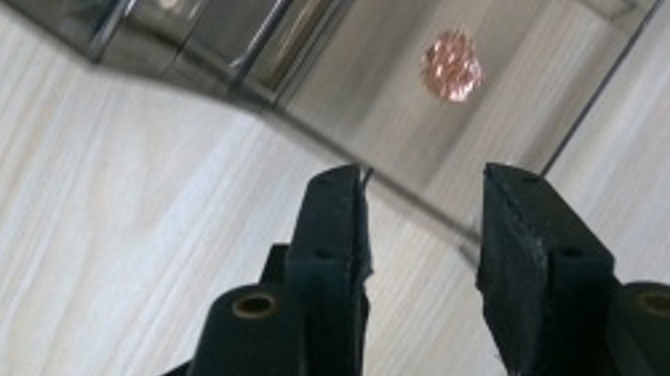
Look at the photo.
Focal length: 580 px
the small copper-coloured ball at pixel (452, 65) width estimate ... 1.9 cm
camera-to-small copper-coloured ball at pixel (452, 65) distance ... 19.8 cm
